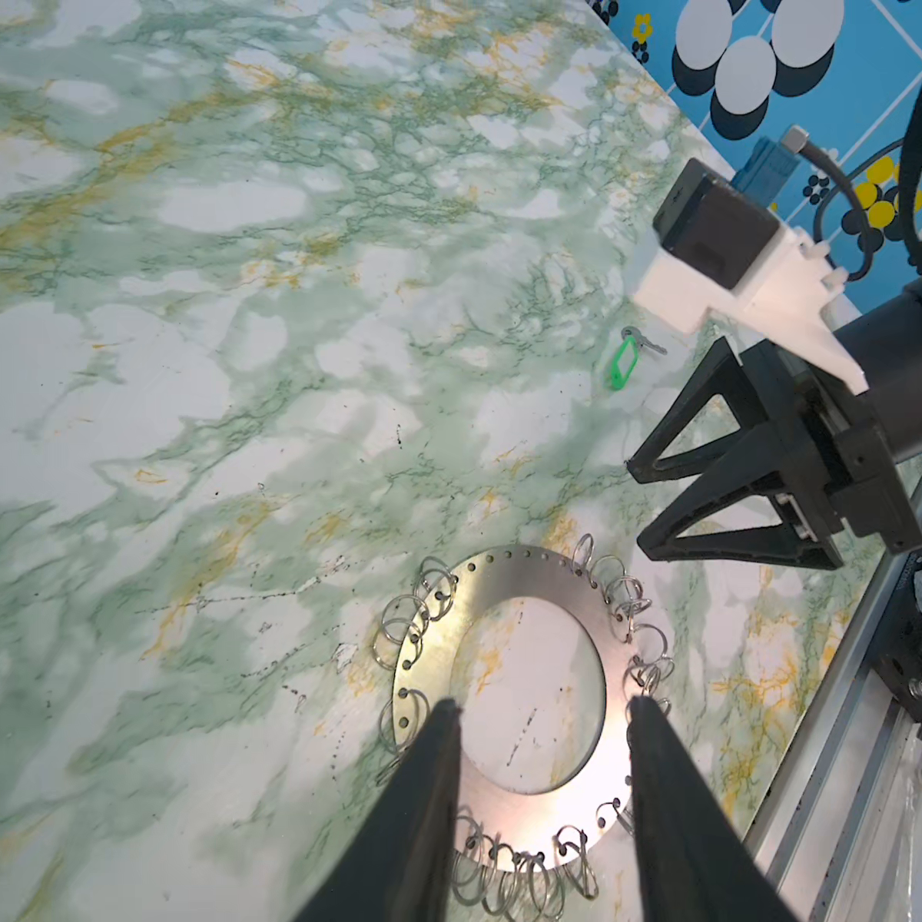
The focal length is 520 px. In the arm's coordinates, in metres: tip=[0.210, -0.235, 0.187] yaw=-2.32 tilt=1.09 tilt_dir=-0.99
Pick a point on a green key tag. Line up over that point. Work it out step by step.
Green key tag: at (631, 343)
Spot straight below the gripper: (379, 759)
Offset right in the image ≈ 0.153 m
Offset up in the image ≈ 0.268 m
Image right, in the arm's axes = (cos(yaw), sin(yaw)) = (cos(-2.32), sin(-2.32)) = (-0.681, -0.732)
Image up, in the arm's axes = (-sin(yaw), cos(yaw)) = (0.732, -0.681)
Move = offset right · image right + offset up · image up = 0.153 · (-0.681, -0.732) + 0.268 · (0.732, -0.681) = (0.092, -0.295) m
New position = tip + move = (0.210, -0.235) + (0.092, -0.295) = (0.302, -0.530) m
Length of the move = √(0.092² + (-0.295)²) = 0.309 m
Lined up to begin with (within 0.02 m)? 0.309 ≥ 0.02, so no
